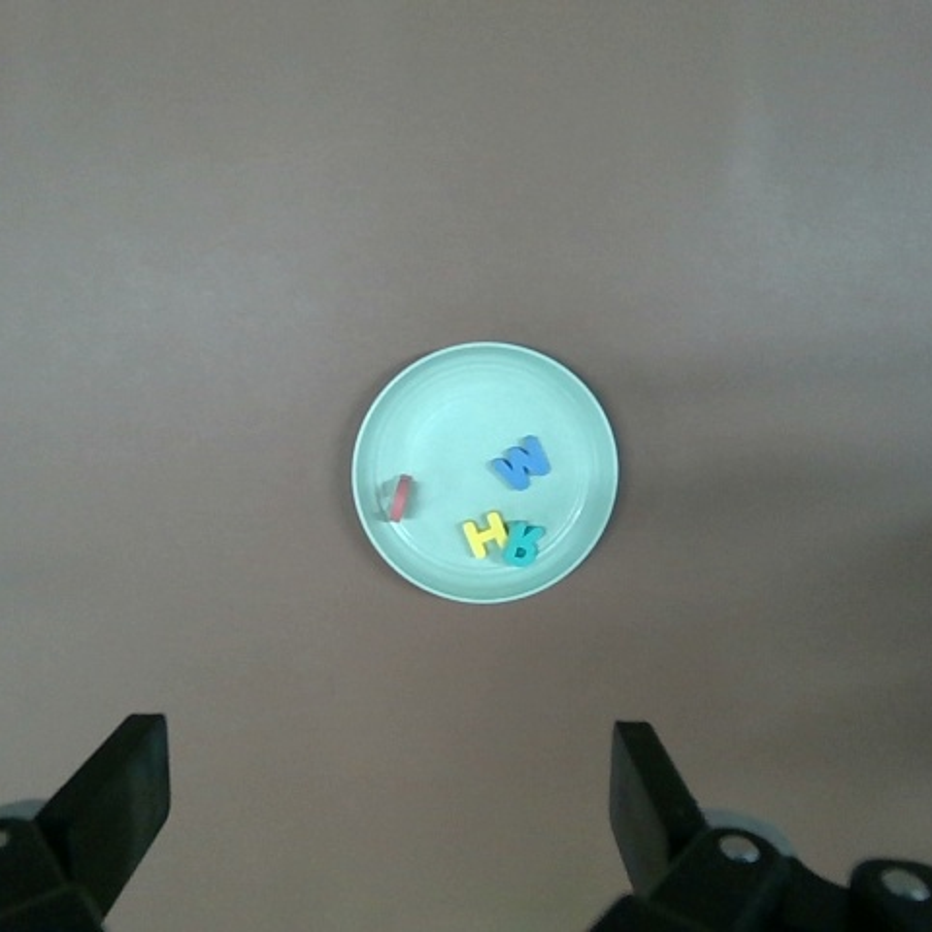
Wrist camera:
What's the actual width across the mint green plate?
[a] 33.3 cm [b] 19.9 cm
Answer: b
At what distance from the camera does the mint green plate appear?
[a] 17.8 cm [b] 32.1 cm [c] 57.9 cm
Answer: c
